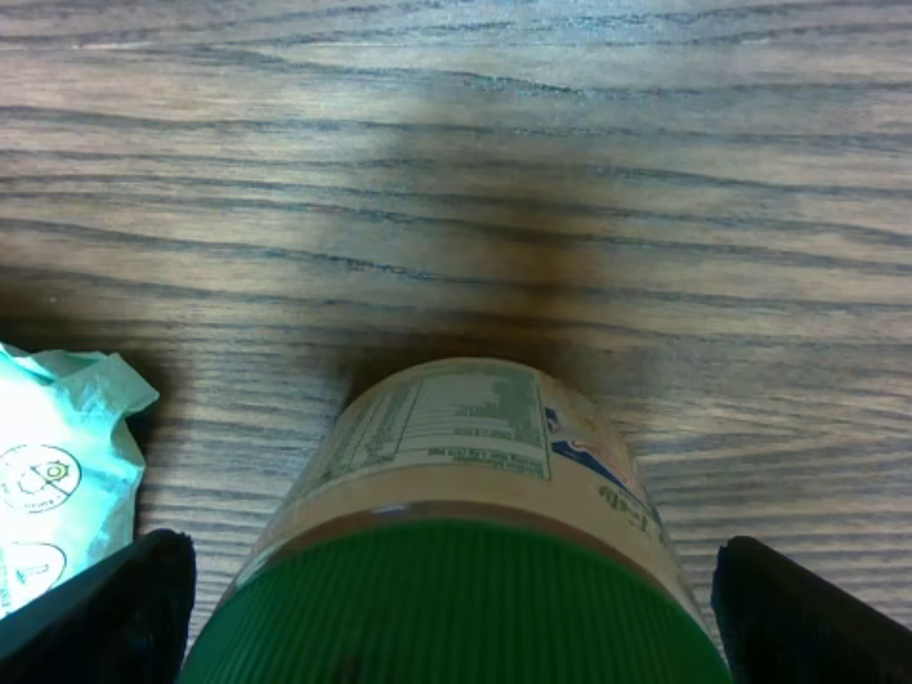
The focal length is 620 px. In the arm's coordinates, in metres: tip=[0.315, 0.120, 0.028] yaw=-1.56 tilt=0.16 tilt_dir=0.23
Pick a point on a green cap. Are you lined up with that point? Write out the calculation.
Green cap: at (470, 601)
Spot straight below the gripper: (464, 460)
Gap right in the image ≈ 0.002 m
Gap up in the image ≈ 0.017 m (as if seen from straight overhead; perspective puts the point's pixel below the landing spot)
Image right, in the arm's axes = (cos(yaw), sin(yaw)) = (cos(-1.56), sin(-1.56)) = (0.011, -1.000)
Image up, in the arm's axes = (-sin(yaw), cos(yaw)) = (1.000, 0.011)
Move = gap right * image right + gap up * image up = 0.002 * (0.011, -1.000) + 0.017 * (1.000, 0.011) = (0.017, -0.002) m
Target = tip + move = (0.315, 0.120) + (0.017, -0.002) = (0.332, 0.118) m
Length of the move = sqrt(0.017^2 + (-0.002)^2) = 0.017 m
Lined up (within 0.02 m)? 0.017 < 0.02, so yes
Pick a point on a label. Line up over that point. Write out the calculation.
Label: at (470, 430)
Spot straight below the gripper: (464, 460)
Gap right in the image ≈ 0.002 m
Gap up in the image ≈ 0.022 m
Image right, in the arm's axes = (cos(yaw), sin(yaw)) = (cos(-1.56), sin(-1.56)) = (0.011, -1.000)
Image up, in the arm's axes = (-sin(yaw), cos(yaw)) = (1.000, 0.011)
Move = gap right * image right + gap up * image up = 0.002 * (0.011, -1.000) + 0.022 * (1.000, 0.011) = (0.022, -0.002) m
Target = tip + move = (0.315, 0.120) + (0.022, -0.002) = (0.337, 0.118) m
Length of the move = sqrt(0.022^2 + (-0.002)^2) = 0.022 m
Lined up before the move (within 0.02 m)? 0.022 >= 0.02, so no
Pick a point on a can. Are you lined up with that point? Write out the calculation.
Can: at (460, 559)
Spot straight below the gripper: (464, 460)
Gap right in the image ≈ 0.001 m
Gap up in the image ≈ 0.018 m (as if seen from straight overhead; perspective puts the point's pixel below the landing spot)
Image right, in the arm's axes = (cos(yaw), sin(yaw)) = (cos(-1.56), sin(-1.56)) = (0.011, -1.000)
Image up, in the arm's axes = (-sin(yaw), cos(yaw)) = (1.000, 0.011)
Move = gap right * image right + gap up * image up = 0.001 * (0.011, -1.000) + 0.018 * (1.000, 0.011) = (0.018, -0.001) m
Target = tip + move = (0.315, 0.120) + (0.018, -0.001) = (0.333, 0.119) m
Length of the move = sqrt(0.018^2 + (-0.001)^2) = 0.018 m
Lined up (within 0.02 m)? 0.018 < 0.02, so yes
